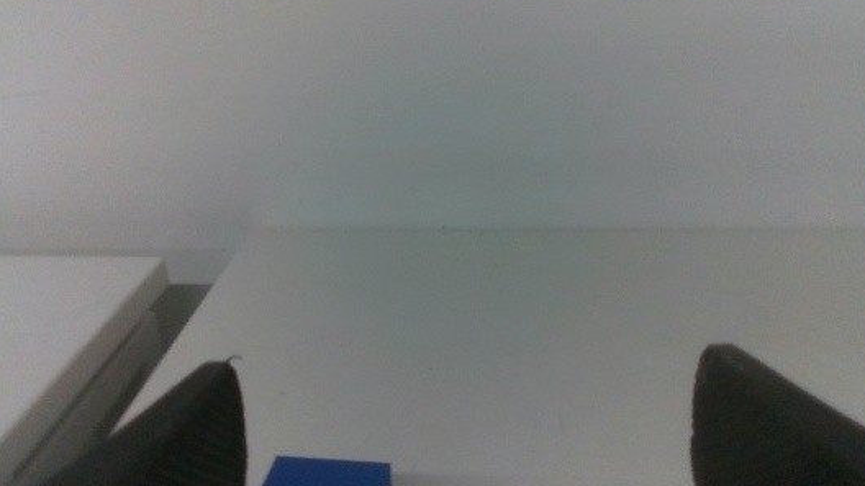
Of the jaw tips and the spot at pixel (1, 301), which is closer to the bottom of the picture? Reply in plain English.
The jaw tips are nearer the bottom of the picture than the spot at pixel (1, 301).
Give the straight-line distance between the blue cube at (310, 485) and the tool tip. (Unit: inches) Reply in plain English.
The distance from the fingertips to the blue cube at (310, 485) is 8.3 inches.
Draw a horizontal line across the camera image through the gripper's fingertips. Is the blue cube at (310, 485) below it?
Yes.
